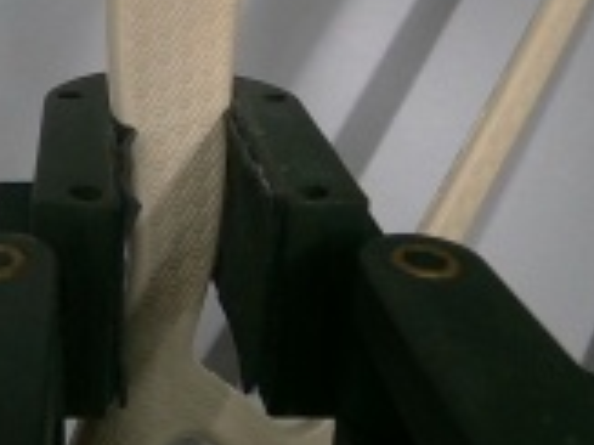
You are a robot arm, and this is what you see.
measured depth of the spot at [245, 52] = 14cm
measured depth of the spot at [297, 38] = 14cm
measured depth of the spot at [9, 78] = 13cm
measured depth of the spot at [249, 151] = 9cm
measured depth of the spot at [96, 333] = 8cm
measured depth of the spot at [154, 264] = 9cm
